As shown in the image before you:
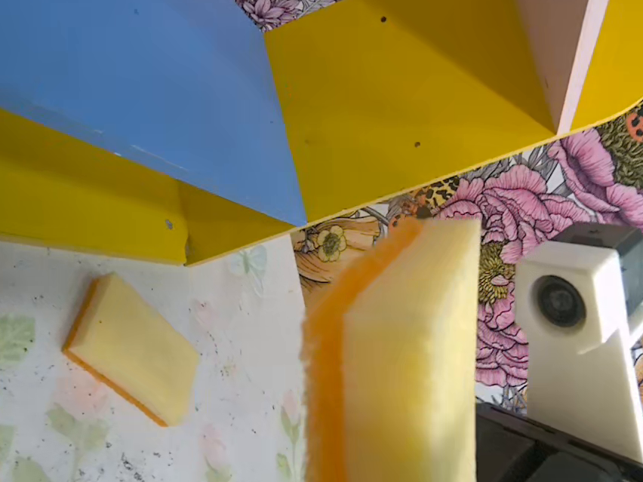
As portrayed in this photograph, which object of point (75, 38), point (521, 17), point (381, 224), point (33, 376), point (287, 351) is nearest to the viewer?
point (75, 38)

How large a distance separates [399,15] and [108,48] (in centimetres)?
30.5

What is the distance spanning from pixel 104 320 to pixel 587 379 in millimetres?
359

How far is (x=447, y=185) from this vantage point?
2.874 feet

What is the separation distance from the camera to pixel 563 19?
1.045ft

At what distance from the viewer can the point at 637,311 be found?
17.0cm

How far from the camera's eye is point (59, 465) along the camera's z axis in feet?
1.219

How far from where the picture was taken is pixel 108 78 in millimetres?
301

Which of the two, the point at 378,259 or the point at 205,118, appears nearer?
the point at 378,259

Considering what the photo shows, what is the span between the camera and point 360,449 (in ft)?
0.230

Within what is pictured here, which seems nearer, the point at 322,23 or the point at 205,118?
the point at 205,118

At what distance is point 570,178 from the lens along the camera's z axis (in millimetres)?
797

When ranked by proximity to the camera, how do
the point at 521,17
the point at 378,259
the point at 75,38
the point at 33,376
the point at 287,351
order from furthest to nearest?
1. the point at 287,351
2. the point at 521,17
3. the point at 33,376
4. the point at 75,38
5. the point at 378,259

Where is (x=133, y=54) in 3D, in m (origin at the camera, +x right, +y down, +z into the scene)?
(-0.105, -0.101, 0.331)

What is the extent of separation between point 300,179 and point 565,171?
505 millimetres

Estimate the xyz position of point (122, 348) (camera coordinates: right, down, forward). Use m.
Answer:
(-0.150, 0.080, 0.430)

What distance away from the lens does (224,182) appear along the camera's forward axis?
15.30 inches

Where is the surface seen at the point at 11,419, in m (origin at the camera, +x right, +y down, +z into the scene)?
(-0.188, 0.106, 0.354)

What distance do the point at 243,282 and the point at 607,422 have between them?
1.781ft

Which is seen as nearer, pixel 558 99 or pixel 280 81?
pixel 558 99

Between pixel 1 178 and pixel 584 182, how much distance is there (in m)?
0.760

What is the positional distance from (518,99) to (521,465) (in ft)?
1.213

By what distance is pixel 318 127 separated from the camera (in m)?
0.536
